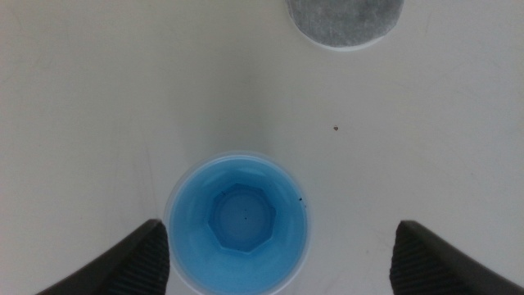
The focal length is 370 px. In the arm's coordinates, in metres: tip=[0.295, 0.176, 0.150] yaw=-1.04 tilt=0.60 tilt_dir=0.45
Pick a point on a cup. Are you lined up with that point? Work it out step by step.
Cup: pixel (238, 221)
Spot straight below the gripper: (260, 246)
Offset right in the picture ≈ -0.015 m
Offset up in the picture ≈ 0.016 m
Picture right, in the arm's axes = (cos(yaw), sin(yaw)) = (cos(-1.04), sin(-1.04)) = (0.506, -0.862)
Picture up, in the arm's axes = (-sin(yaw), cos(yaw)) = (0.862, 0.506)
Move = offset right * picture right + offset up * picture up = -0.015 * (0.506, -0.862) + 0.016 * (0.862, 0.506) = (0.006, 0.021) m
New position = tip + move = (0.295, 0.176) + (0.006, 0.021) = (0.301, 0.197) m
Distance to move = sqrt(0.006^2 + 0.021^2) = 0.022 m
Lined up (within 0.02 m)? 0.022 >= 0.02, so no
